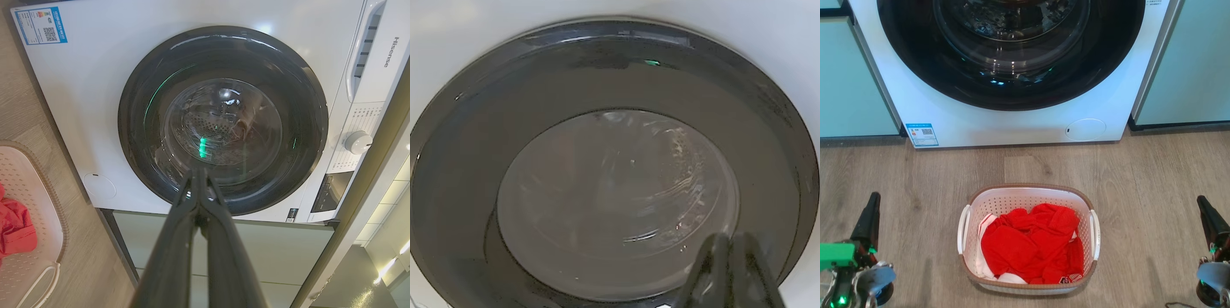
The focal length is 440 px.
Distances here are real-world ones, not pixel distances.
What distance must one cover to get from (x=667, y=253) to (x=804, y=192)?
0.708ft

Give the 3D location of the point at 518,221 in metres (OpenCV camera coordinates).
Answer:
(-0.115, 0.084, 0.573)

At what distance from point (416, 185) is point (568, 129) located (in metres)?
0.162

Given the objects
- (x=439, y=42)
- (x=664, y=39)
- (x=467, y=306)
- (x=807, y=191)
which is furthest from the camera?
(x=467, y=306)

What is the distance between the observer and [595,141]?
1.738 ft

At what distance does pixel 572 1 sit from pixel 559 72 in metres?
0.071

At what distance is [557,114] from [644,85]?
0.308ft

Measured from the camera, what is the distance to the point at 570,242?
59.9cm

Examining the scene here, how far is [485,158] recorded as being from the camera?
0.504 m

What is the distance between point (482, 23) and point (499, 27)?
0.63 inches

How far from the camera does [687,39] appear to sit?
1.404 feet

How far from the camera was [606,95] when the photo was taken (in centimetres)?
46.0

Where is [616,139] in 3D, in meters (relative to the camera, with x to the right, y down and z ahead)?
(0.003, -0.016, 0.532)

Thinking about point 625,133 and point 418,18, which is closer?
point 418,18

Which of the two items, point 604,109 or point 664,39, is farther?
point 604,109

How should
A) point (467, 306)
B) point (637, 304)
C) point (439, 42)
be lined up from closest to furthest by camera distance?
1. point (439, 42)
2. point (467, 306)
3. point (637, 304)

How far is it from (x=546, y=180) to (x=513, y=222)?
6.9 cm

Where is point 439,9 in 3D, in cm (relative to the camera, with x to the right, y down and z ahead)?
(-15.9, -13.4, 45.9)

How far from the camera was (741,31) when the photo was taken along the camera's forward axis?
0.460 m

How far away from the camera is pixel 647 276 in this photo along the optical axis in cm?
63.4

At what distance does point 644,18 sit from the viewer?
454mm

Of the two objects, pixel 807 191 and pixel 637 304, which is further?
pixel 637 304

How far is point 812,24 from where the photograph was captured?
457mm
